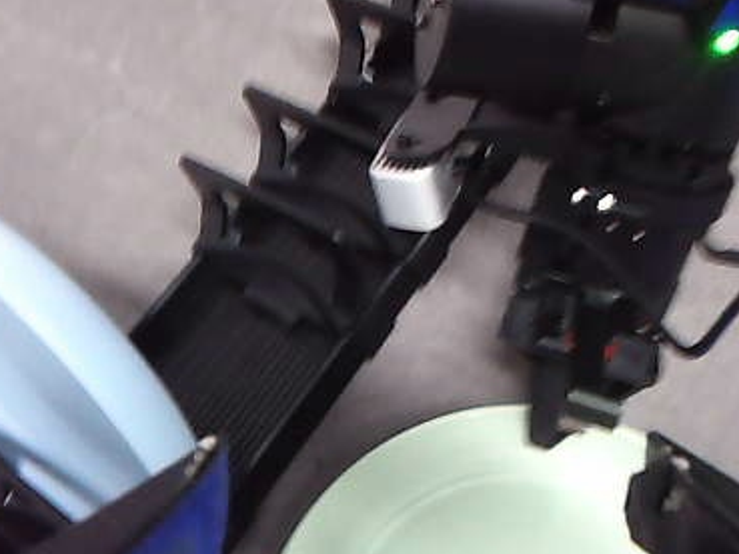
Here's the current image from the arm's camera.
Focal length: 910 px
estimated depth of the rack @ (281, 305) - 47 centimeters
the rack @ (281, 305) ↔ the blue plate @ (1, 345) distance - 13 centimeters
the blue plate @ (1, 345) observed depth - 43 centimeters
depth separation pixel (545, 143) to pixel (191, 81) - 30 centimeters
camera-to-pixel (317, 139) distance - 48 centimeters
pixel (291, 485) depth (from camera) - 44 centimeters
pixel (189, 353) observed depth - 49 centimeters
